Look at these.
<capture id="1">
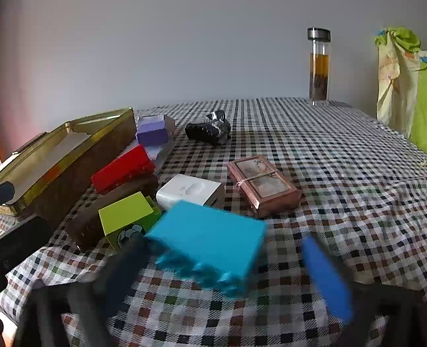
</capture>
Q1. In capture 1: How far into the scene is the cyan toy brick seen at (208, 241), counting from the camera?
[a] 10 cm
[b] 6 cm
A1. [a] 10 cm

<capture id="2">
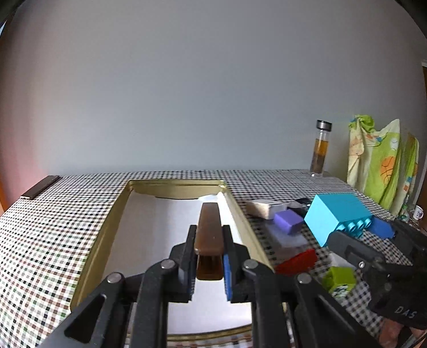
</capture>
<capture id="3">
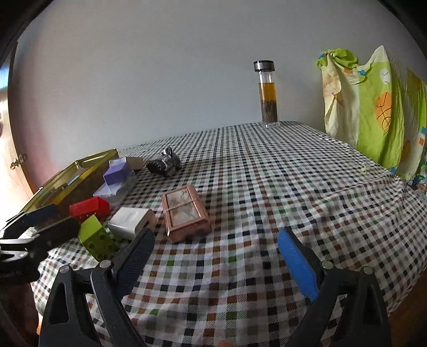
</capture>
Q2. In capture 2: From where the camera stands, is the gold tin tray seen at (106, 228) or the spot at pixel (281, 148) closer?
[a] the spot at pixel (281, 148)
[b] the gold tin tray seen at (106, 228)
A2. [b] the gold tin tray seen at (106, 228)

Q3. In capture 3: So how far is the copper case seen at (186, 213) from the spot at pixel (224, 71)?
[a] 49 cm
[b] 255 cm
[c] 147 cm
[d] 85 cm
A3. [a] 49 cm

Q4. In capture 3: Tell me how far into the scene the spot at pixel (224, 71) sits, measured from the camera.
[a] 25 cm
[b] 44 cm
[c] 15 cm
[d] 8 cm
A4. [b] 44 cm

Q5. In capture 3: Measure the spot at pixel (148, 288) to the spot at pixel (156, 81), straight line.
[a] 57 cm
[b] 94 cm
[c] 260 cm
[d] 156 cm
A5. [a] 57 cm

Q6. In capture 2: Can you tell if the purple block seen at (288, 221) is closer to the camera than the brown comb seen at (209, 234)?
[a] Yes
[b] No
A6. [b] No

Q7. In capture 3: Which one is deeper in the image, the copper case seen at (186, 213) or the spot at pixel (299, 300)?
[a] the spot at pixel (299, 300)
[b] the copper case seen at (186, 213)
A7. [b] the copper case seen at (186, 213)

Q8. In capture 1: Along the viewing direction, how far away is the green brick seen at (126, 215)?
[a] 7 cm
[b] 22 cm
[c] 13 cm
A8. [c] 13 cm

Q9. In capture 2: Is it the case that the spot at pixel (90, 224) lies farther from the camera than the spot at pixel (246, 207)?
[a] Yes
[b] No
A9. [b] No

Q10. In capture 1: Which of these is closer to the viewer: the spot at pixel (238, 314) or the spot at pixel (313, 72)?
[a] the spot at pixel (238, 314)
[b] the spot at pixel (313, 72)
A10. [a] the spot at pixel (238, 314)

